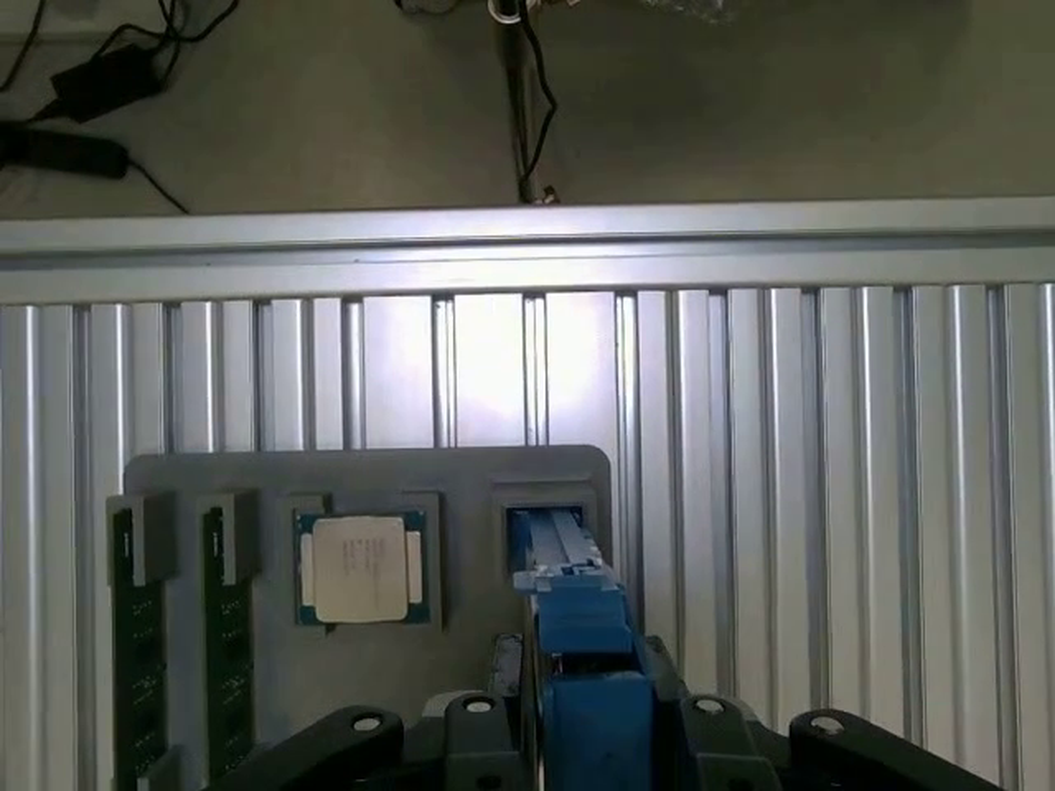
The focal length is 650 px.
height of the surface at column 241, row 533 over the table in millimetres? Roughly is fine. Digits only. 25
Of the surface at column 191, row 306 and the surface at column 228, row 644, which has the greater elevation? surface at column 228, row 644
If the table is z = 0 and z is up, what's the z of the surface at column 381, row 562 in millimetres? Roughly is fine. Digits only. 22
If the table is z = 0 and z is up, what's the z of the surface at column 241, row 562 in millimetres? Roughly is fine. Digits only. 26
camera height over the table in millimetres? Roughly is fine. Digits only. 277
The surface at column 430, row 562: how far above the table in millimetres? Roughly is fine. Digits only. 19
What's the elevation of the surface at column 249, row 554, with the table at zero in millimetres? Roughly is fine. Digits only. 18
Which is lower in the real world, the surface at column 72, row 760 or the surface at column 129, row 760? surface at column 72, row 760
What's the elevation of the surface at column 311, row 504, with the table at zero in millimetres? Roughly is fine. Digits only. 16
